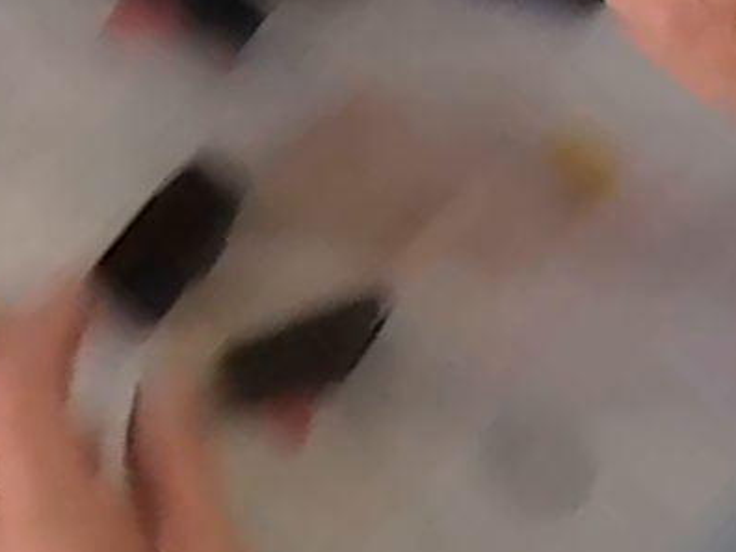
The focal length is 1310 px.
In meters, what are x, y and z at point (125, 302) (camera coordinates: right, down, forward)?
(-0.067, 0.007, 0.356)

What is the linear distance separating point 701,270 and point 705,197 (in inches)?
0.82

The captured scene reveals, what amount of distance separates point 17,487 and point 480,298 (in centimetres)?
14.5

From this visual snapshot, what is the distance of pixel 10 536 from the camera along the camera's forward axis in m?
0.284

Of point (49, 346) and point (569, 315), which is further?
point (569, 315)

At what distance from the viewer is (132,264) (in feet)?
1.177

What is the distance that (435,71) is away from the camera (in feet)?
1.272

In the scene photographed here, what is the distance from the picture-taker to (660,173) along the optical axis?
1.243 feet

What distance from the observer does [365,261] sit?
372 millimetres

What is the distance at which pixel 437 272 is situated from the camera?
0.371 m

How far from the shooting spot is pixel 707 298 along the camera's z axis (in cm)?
37.5

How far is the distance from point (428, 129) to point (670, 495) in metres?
0.124

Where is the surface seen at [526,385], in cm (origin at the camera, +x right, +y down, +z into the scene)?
(4.4, 3.1, 36.8)

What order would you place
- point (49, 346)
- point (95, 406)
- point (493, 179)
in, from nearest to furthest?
point (49, 346) < point (95, 406) < point (493, 179)

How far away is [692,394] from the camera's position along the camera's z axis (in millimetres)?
370

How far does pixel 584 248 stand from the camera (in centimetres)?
37.6

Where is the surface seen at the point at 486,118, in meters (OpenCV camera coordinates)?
(0.034, -0.046, 0.384)

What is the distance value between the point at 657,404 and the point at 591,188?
6.4 centimetres

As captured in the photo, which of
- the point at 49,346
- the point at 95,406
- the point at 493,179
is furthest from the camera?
the point at 493,179

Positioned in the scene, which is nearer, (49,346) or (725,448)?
(49,346)

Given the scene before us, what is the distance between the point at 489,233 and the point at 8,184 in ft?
0.462

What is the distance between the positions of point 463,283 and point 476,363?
0.90 inches

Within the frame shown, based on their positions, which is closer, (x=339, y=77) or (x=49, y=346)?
(x=49, y=346)
